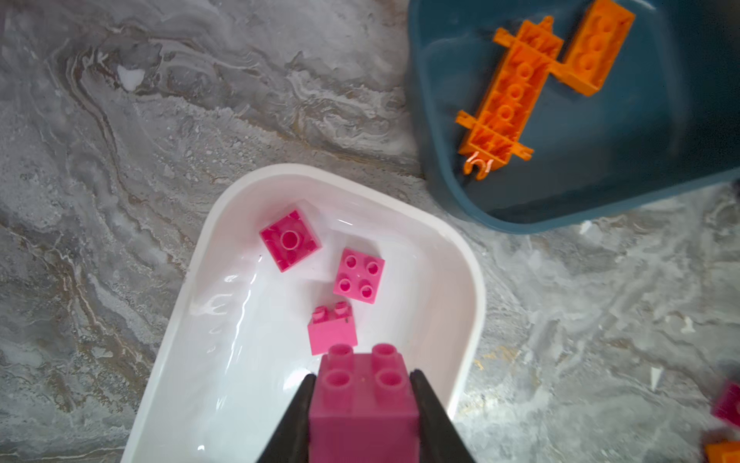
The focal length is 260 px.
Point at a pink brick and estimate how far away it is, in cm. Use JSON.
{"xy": [363, 412], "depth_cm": 7.1}
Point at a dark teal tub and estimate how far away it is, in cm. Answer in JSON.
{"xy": [630, 145], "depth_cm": 21.1}
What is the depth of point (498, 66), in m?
0.198
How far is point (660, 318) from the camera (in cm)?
21.7
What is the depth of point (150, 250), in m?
0.205
